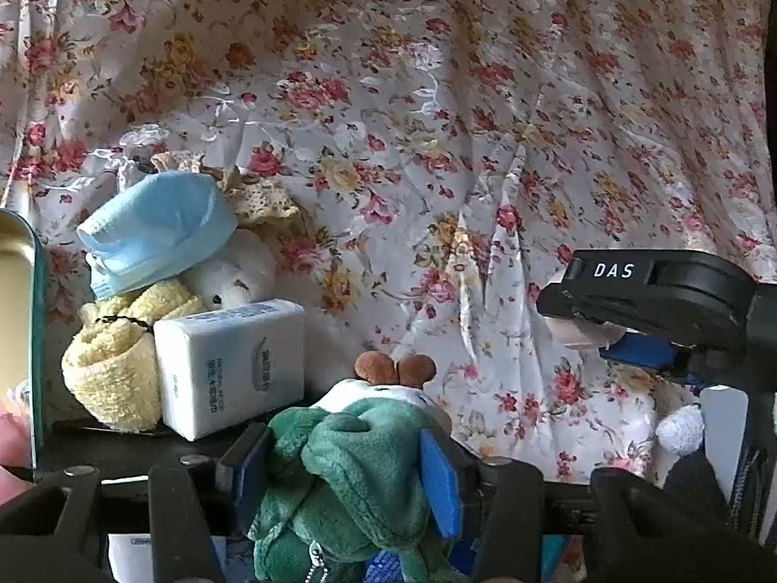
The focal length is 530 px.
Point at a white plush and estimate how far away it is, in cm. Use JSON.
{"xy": [233, 278], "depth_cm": 25.8}
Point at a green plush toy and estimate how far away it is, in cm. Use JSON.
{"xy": [353, 490], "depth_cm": 12.1}
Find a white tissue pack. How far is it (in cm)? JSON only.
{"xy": [233, 366], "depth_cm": 22.1}
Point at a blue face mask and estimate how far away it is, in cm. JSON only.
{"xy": [155, 228], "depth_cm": 22.0}
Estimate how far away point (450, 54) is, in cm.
43.4
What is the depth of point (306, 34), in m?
0.414
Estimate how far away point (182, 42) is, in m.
0.329
